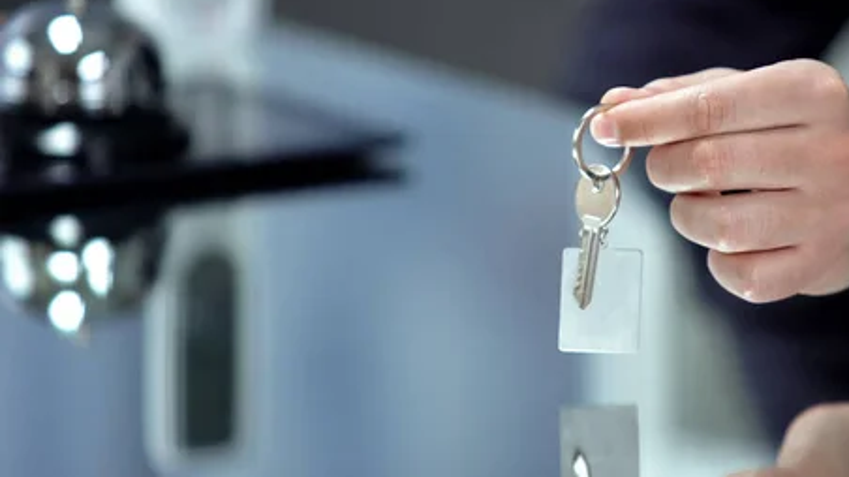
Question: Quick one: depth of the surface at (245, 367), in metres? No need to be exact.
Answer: 1.09 metres

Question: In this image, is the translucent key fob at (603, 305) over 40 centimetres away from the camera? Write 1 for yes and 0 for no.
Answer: 1

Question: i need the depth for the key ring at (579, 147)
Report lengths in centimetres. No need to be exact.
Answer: 94 centimetres

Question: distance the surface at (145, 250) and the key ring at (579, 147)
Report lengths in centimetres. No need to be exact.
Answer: 33 centimetres

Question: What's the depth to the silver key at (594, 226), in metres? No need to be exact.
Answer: 0.96 metres

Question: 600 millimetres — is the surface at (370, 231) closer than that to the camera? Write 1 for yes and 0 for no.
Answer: 0

